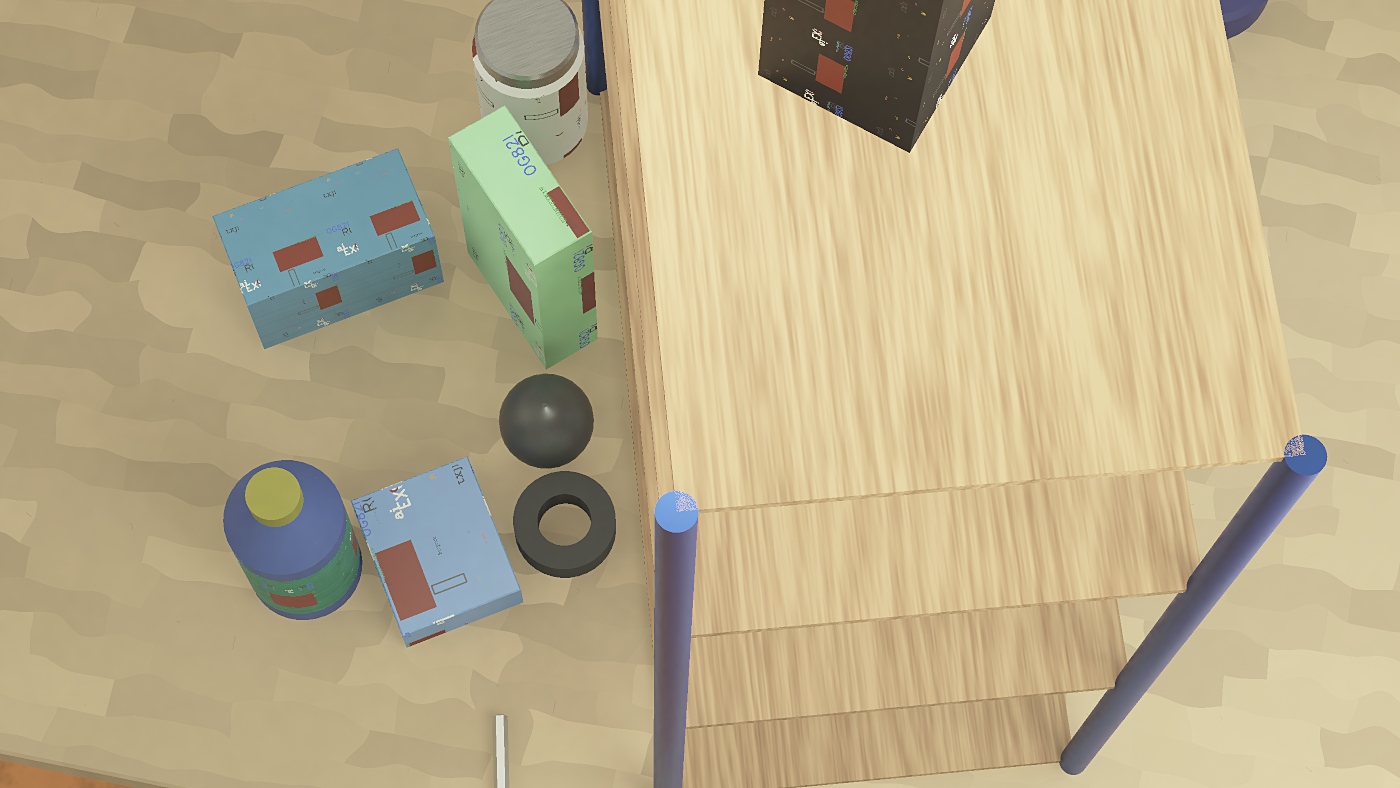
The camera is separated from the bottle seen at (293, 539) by 141 cm.
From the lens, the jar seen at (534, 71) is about 150 cm away.
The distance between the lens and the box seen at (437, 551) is 149 cm.
